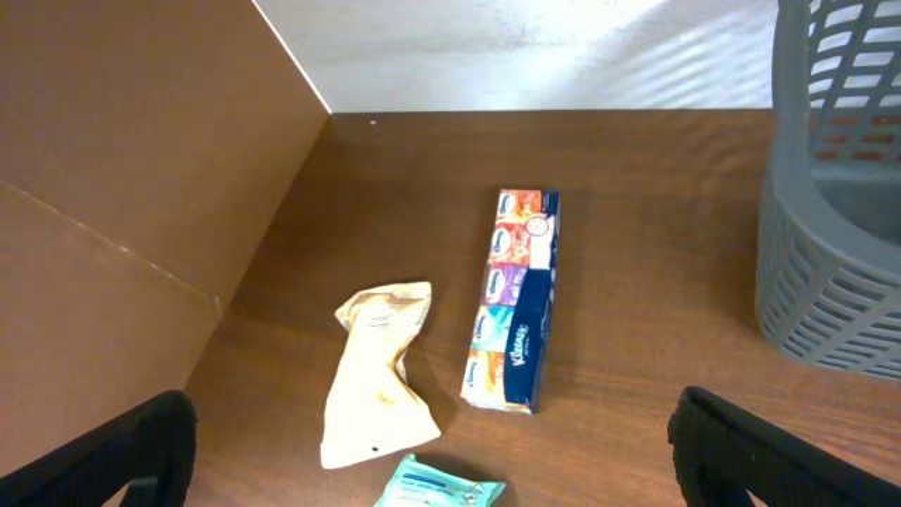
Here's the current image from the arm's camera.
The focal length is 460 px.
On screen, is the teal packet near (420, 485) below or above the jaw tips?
Below
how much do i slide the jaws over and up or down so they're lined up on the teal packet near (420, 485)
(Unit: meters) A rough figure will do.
Left: 0.03m, down: 0.34m
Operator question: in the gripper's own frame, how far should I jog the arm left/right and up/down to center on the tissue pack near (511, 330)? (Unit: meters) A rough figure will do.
Right: 0.06m, down: 0.22m
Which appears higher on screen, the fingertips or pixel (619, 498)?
The fingertips
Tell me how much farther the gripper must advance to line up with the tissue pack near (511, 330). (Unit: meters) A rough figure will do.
0.34m
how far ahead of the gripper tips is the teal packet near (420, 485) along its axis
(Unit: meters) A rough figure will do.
0.24m
